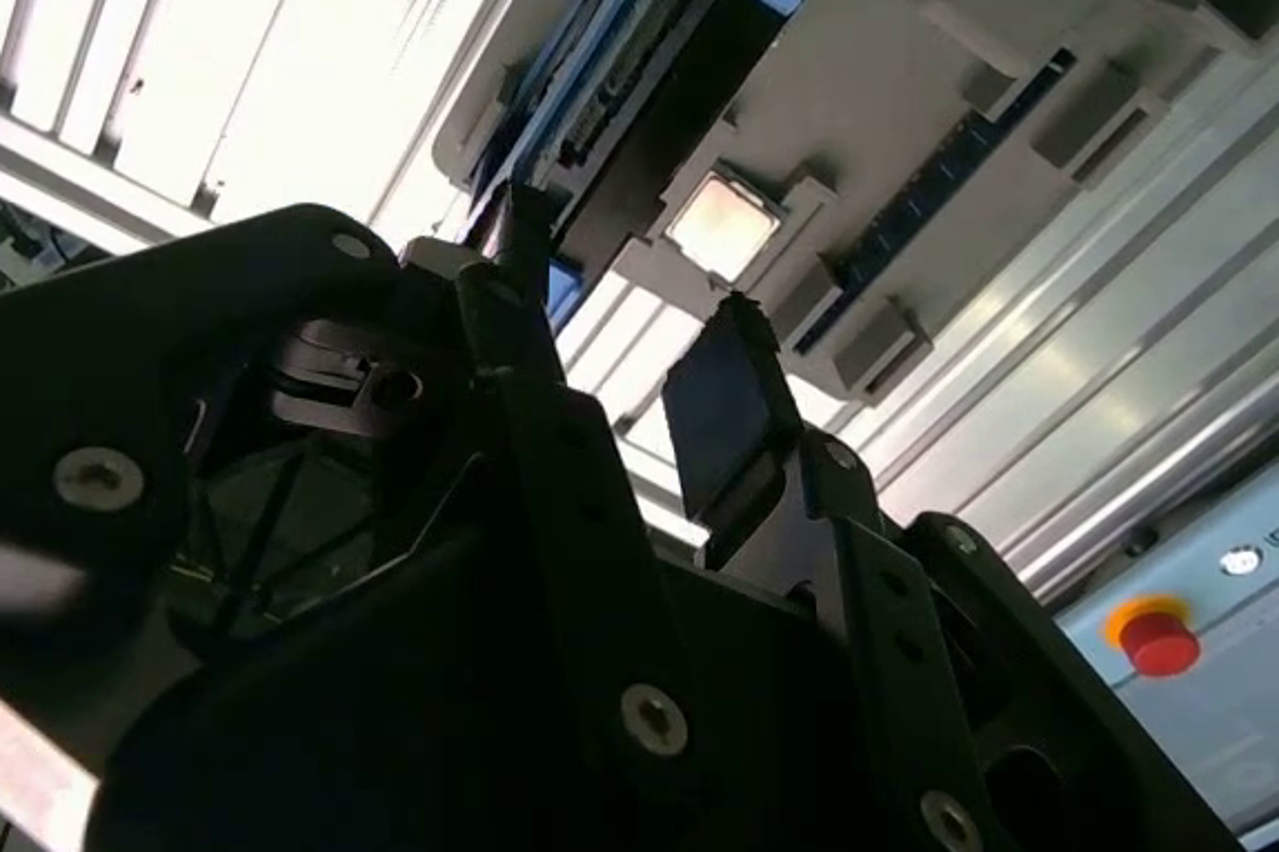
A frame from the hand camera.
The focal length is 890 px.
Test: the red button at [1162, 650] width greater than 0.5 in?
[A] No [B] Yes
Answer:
[B] Yes
